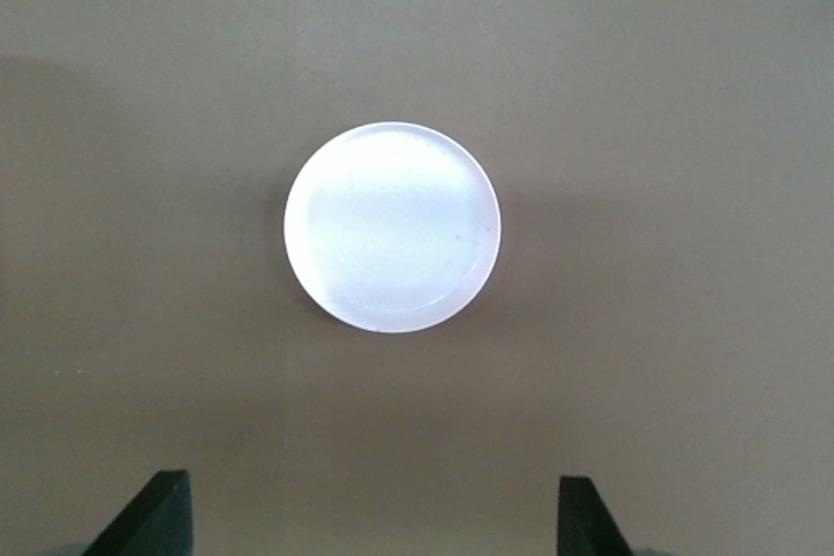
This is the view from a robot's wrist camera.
Prompt: Judging by the image, how wide do you think the pink plate at pixel (392,227) is?
A: 10.9 centimetres
B: 31.8 centimetres
C: 6.4 centimetres
D: 18.6 centimetres
Response: D

Prompt: Estimate the distance between the camera and the pink plate at pixel (392,227).
A: 38.3 centimetres
B: 26.6 centimetres
C: 55.2 centimetres
Response: C

